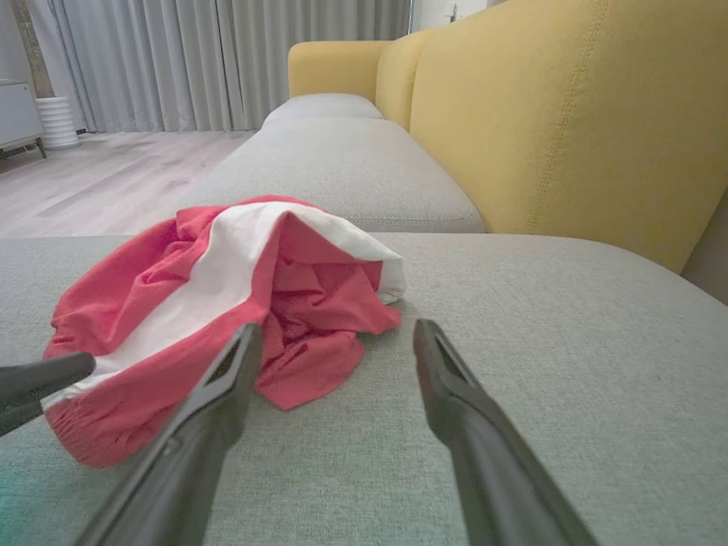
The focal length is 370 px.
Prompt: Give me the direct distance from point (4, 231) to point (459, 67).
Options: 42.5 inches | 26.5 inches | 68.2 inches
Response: 68.2 inches

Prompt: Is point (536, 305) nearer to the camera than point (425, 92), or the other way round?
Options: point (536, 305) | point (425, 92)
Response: point (536, 305)

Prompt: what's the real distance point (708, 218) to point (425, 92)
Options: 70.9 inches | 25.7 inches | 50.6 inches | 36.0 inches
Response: 36.0 inches

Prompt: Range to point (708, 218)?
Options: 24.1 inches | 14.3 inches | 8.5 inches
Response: 24.1 inches

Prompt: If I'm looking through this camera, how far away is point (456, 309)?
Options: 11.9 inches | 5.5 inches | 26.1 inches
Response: 11.9 inches

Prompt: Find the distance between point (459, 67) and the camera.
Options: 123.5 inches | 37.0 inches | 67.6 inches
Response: 37.0 inches

